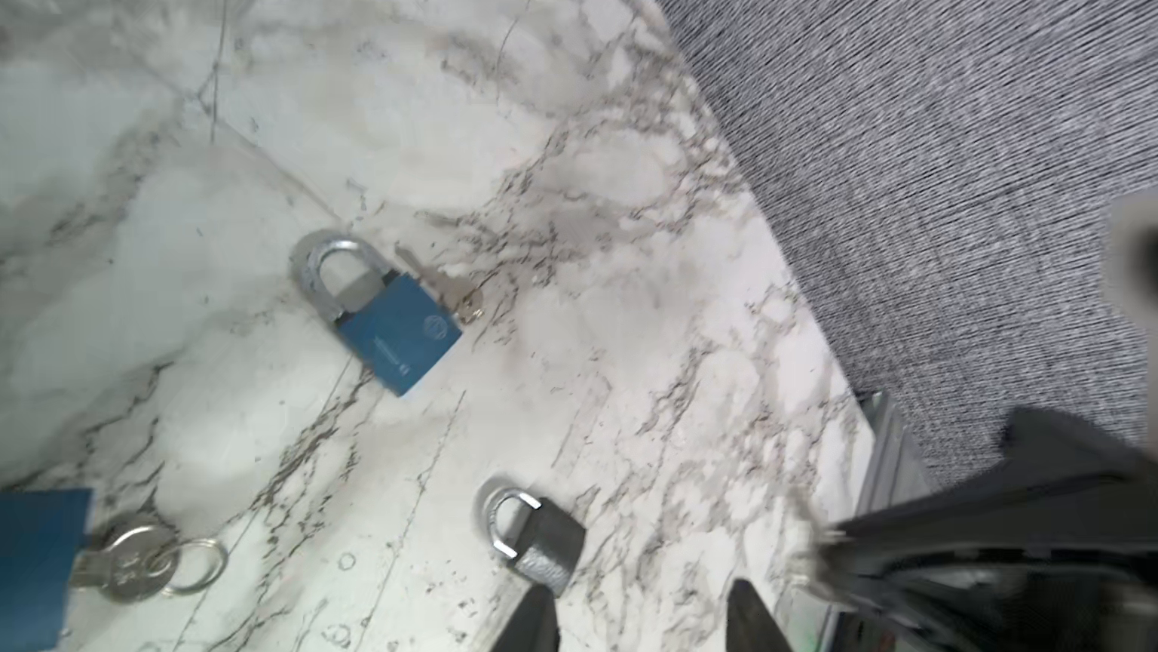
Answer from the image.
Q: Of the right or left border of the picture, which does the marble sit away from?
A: right
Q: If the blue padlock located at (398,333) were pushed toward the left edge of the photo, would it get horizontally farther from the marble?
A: no
